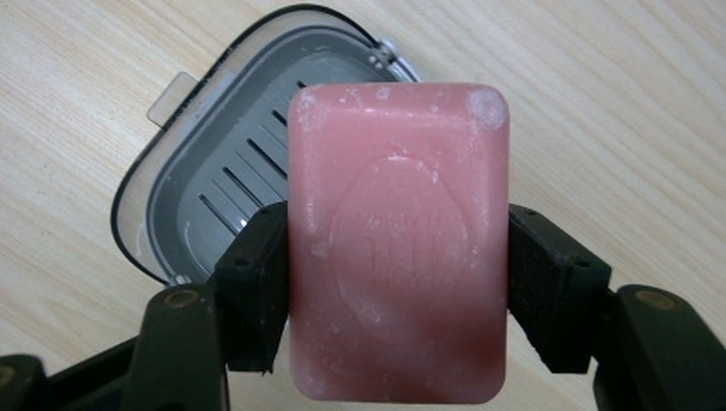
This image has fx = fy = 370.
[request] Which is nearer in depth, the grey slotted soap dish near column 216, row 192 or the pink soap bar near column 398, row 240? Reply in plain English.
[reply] Of the two, the grey slotted soap dish near column 216, row 192 and the pink soap bar near column 398, row 240, the one nearest the camera is the pink soap bar.
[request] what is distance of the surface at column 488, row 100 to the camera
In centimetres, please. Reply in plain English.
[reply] Measured from the camera, the surface at column 488, row 100 is 8 cm away.
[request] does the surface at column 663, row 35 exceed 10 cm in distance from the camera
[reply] Yes.
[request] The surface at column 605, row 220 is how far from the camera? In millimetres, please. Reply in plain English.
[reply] Relative to the camera, the surface at column 605, row 220 sits at a depth of 201 mm.
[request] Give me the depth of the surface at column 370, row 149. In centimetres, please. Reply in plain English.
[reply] The surface at column 370, row 149 sits 8 cm from the camera.
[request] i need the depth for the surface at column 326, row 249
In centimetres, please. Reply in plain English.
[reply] From where the picture was taken, the surface at column 326, row 249 is about 8 cm away.
